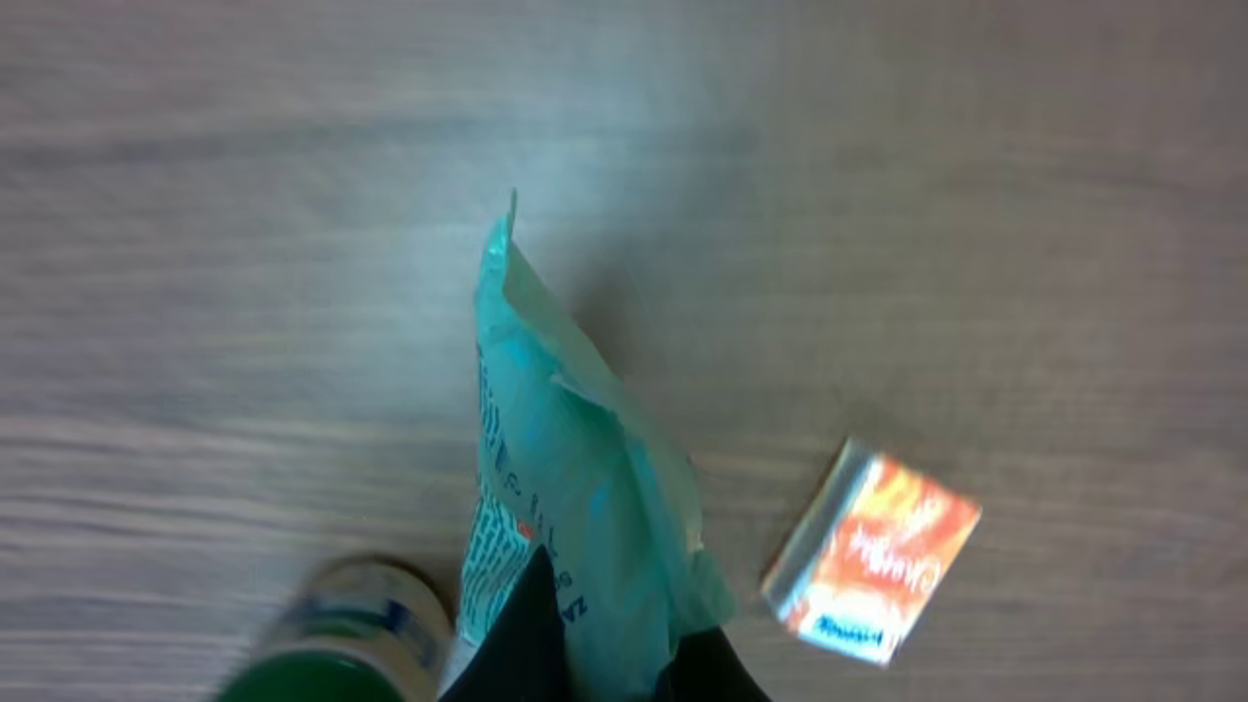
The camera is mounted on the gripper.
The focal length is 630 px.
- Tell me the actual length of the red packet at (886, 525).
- About 7.7 centimeters.
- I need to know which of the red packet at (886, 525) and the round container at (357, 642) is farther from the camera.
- The red packet.
